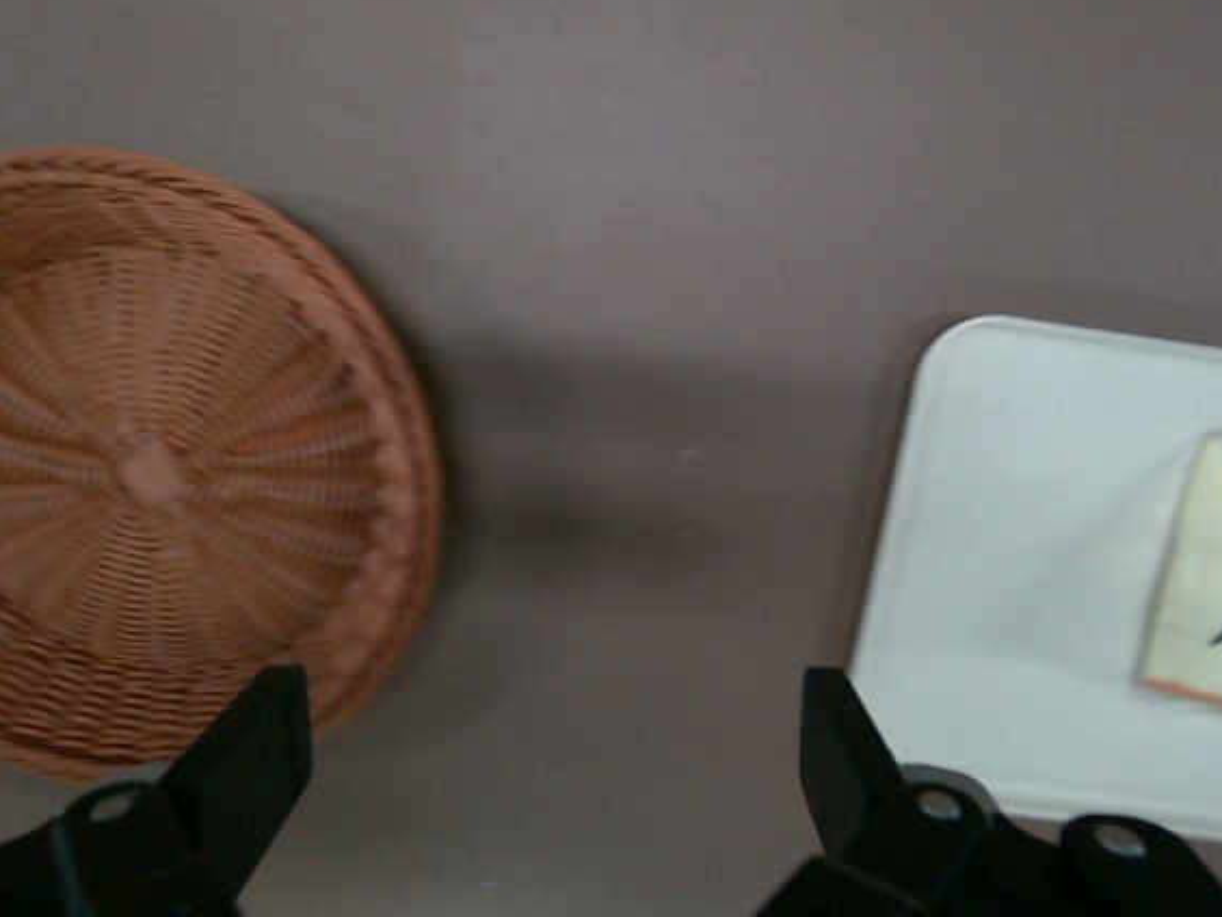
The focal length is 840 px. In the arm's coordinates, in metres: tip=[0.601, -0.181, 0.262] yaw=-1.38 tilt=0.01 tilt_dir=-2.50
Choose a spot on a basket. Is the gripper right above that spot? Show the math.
Basket: pixel (141, 461)
Where the gripper would land: (593, 421)
Offset right in the image ≈ -0.218 m
Offset up in the image ≈ -0.014 m
Image right, in the arm's axes = (cos(yaw), sin(yaw)) = (cos(-1.38), sin(-1.38)) = (0.190, -0.982)
Image up, in the arm's axes = (-sin(yaw), cos(yaw)) = (0.982, 0.190)
Move = offset right × image right + offset up × image up = -0.218 × (0.190, -0.982) + (-0.014) × (0.982, 0.190) = (-0.055, 0.211) m
New position = tip + move = (0.601, -0.181) + (-0.055, 0.211) = (0.546, 0.030) m
Distance to move = √((-0.055)² + 0.211²) = 0.218 m
Lined up (within 0.02 m)? 0.218 ≥ 0.02, so no
